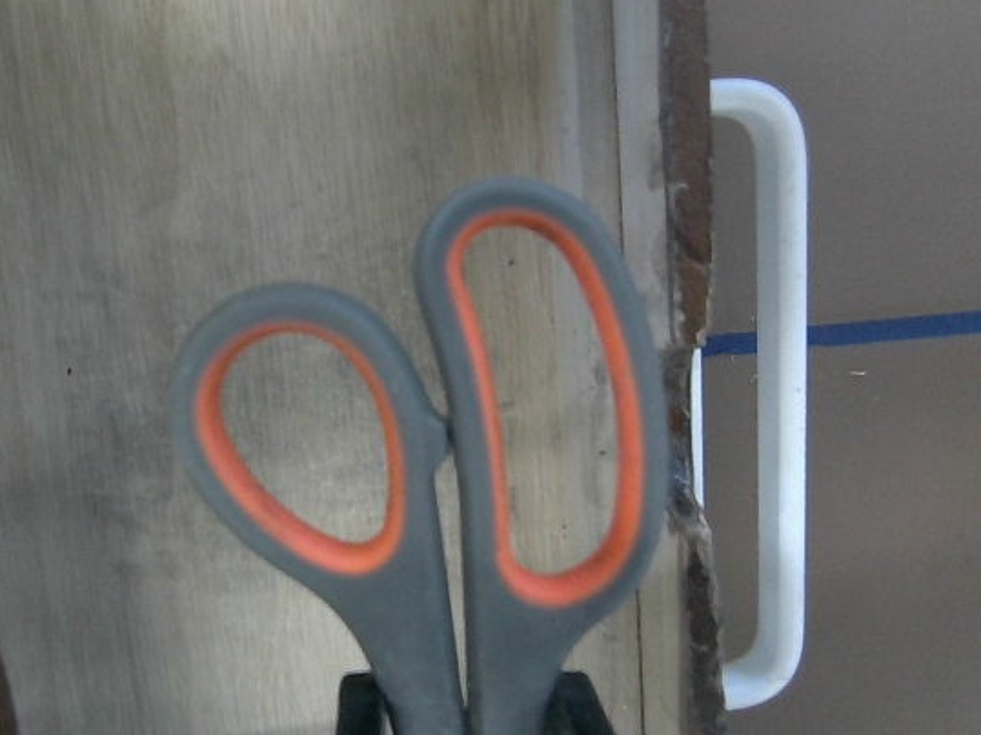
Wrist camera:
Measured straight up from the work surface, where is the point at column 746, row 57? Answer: 0.000 m
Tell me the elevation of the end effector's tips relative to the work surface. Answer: 0.222 m
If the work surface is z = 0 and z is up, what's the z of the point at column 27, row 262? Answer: 0.130 m
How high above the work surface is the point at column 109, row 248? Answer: 0.128 m
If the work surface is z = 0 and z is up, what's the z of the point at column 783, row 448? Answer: 0.138 m
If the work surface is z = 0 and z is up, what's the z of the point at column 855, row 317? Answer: 0.000 m
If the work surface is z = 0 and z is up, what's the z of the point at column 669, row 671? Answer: 0.175 m
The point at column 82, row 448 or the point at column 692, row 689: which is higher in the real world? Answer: the point at column 692, row 689
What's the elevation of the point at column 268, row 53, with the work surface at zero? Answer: 0.125 m
